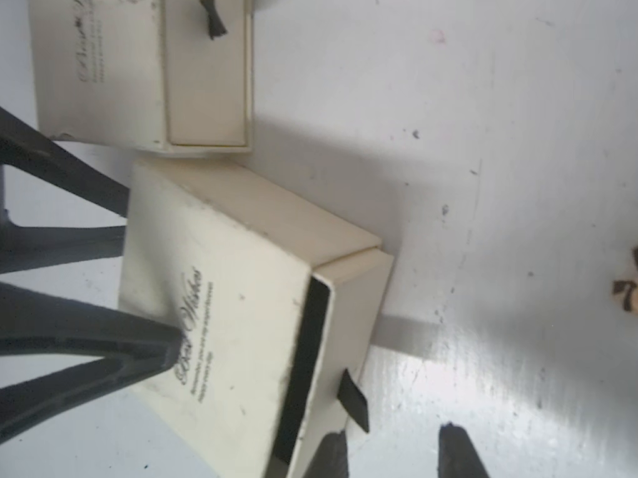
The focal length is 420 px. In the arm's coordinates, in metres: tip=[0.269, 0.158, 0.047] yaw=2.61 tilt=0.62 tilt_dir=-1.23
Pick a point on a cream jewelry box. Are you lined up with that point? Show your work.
Cream jewelry box: pixel (241, 287)
Going straight down, the gripper lands at: (426, 378)
Gap right in the picture ≈ -0.043 m
Gap up in the picture ≈ 0.027 m
Picture right, in the arm's axes = (cos(yaw), sin(yaw)) = (cos(2.61), sin(2.61)) = (-0.862, 0.507)
Picture up, in the arm's axes = (-sin(yaw), cos(yaw)) = (-0.507, -0.862)
Move = gap right * picture right + gap up * picture up = -0.043 * (-0.862, 0.507) + 0.027 * (-0.507, -0.862) = (0.023, -0.045) m
New position = tip + move = (0.269, 0.158) + (0.023, -0.045) = (0.292, 0.113) m
Length of the move = sqrt(0.023^2 + (-0.045)^2) = 0.051 m
Lined up (within 0.02 m)? 0.051 >= 0.02, so no
